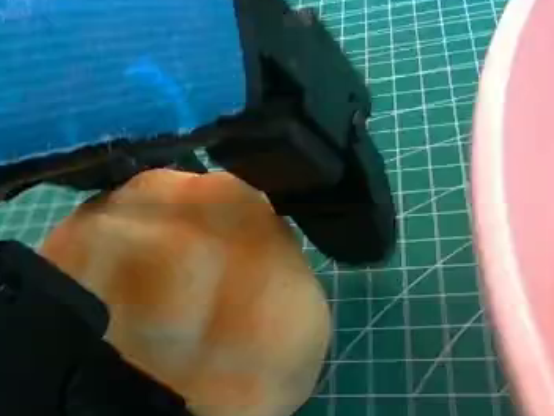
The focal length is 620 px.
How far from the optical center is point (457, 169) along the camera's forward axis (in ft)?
0.668

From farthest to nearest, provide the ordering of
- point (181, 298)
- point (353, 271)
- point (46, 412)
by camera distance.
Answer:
point (353, 271)
point (181, 298)
point (46, 412)

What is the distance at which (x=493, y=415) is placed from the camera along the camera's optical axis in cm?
14.8

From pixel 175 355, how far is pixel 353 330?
0.197ft

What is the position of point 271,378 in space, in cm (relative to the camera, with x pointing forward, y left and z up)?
(13.3, 0.1, -3.8)

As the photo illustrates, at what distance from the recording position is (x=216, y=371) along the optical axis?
0.129 metres

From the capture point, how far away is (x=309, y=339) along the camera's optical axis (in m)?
0.138

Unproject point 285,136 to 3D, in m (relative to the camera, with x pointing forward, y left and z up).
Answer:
(0.110, -0.001, 0.012)

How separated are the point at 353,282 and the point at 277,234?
0.045 m

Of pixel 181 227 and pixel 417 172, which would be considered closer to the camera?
pixel 181 227

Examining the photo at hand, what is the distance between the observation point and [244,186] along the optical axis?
14.8 cm

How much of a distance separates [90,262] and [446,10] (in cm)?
19.4

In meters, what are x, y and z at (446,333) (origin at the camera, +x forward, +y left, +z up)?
(0.165, -0.045, -0.033)

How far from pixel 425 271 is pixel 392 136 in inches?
2.32

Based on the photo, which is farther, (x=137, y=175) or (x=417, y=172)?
(x=417, y=172)

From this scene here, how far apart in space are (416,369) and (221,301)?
0.059 metres

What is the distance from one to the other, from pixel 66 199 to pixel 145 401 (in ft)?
0.451

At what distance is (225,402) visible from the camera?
129mm

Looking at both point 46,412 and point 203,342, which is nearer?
point 46,412

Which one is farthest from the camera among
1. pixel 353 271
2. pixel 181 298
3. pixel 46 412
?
pixel 353 271

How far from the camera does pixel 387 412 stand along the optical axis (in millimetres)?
152

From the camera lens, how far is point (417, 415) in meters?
0.151

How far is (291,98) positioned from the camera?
11.1 cm
